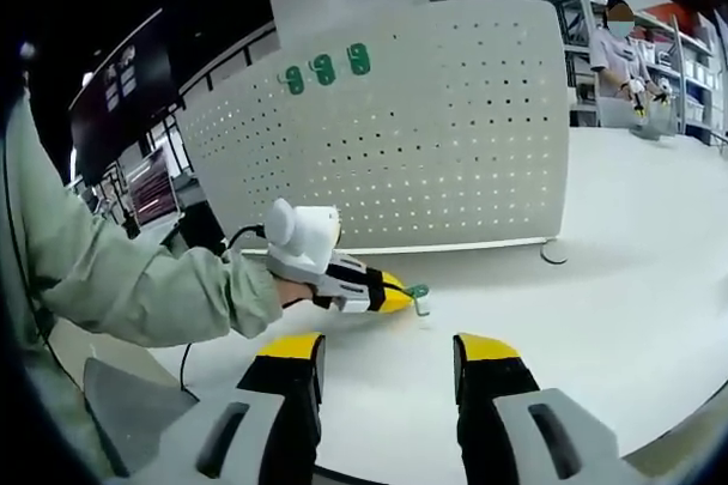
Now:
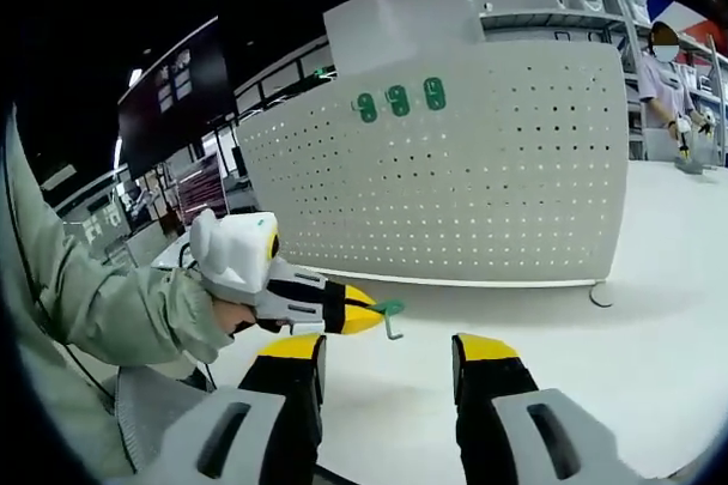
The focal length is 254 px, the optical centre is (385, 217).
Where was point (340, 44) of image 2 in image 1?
[287, 29]
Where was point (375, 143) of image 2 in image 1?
[306, 114]
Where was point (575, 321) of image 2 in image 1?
[529, 280]
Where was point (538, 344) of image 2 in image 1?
[493, 305]
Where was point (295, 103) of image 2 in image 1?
[230, 85]
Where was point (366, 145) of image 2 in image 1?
[298, 118]
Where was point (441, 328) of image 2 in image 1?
hidden
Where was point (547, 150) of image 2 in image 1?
[484, 107]
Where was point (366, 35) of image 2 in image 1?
[314, 18]
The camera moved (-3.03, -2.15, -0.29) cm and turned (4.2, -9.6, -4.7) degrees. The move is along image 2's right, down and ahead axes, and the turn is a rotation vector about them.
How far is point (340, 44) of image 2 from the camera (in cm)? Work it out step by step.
Same point in image 1: (287, 29)
Lens distortion: too large to triangulate
Estimated depth ≈ 243.2 cm
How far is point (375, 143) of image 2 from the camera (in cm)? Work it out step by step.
Same point in image 1: (306, 114)
Lens distortion: too large to triangulate
Estimated depth ≈ 36.4 cm
